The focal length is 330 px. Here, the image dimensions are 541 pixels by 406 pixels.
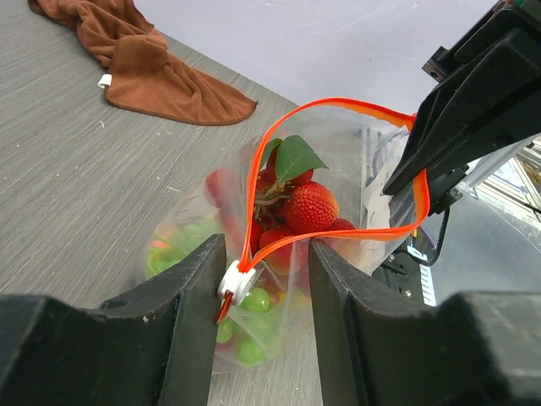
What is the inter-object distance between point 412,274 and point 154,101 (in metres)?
0.473

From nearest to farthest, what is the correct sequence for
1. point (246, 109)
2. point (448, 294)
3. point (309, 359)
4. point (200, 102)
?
point (309, 359) < point (448, 294) < point (200, 102) < point (246, 109)

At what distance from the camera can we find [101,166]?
39.5cm

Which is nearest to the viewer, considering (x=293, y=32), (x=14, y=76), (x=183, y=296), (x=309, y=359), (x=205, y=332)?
(x=183, y=296)

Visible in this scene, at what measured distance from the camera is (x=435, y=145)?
0.204 m

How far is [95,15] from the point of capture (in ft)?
1.737

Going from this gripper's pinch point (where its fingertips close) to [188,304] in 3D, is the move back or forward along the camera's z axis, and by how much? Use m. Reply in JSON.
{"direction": "back", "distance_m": 0.066}

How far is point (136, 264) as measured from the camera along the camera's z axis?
0.335 meters

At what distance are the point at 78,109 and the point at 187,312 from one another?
45.7 centimetres

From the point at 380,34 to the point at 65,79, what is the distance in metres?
0.557

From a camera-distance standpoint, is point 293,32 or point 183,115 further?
point 293,32

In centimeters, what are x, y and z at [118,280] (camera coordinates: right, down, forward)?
(-14.6, 7.3, 31.7)

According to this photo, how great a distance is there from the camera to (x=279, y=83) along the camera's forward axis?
0.729 m

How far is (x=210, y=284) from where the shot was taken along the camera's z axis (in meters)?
0.112

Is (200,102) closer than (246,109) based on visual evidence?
Yes

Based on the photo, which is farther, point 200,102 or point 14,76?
point 200,102

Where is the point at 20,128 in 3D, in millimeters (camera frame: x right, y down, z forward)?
(-292, -88, 383)

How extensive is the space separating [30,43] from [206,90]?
0.264m

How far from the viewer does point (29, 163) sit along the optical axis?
1.177ft

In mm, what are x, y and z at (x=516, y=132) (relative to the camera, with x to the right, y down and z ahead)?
(131, -38, 175)

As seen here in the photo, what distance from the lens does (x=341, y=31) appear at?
65.2cm

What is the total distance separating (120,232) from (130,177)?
0.270ft

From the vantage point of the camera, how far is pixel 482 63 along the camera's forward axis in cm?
16.2

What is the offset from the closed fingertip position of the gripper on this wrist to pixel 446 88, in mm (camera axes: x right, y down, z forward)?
(116, -92, 62)

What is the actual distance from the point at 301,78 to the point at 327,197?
1.859 ft

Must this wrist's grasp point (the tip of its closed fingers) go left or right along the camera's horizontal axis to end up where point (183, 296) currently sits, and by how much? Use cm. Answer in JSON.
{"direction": "left", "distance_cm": 1.9}

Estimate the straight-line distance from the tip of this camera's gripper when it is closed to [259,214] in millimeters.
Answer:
88
